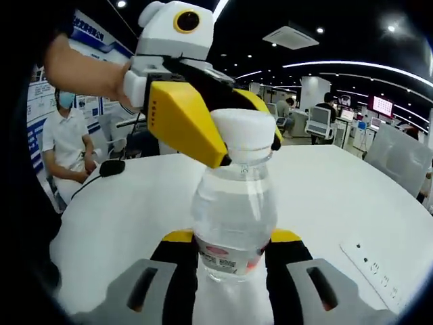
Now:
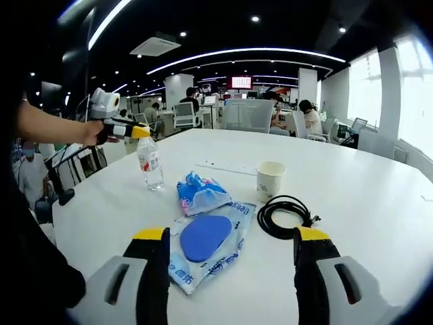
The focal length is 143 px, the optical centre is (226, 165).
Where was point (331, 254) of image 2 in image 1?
on the gripper
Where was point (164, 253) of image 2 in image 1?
on the gripper
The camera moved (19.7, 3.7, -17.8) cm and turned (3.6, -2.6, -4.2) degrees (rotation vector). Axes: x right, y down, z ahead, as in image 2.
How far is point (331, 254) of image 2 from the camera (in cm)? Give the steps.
Match in image 1: it moves with the camera, so can't triangulate
Depth by eye ~ 5.7 cm
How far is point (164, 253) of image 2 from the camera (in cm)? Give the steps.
Match in image 1: it moves with the camera, so can't triangulate
Depth by eye ~ 7.4 cm
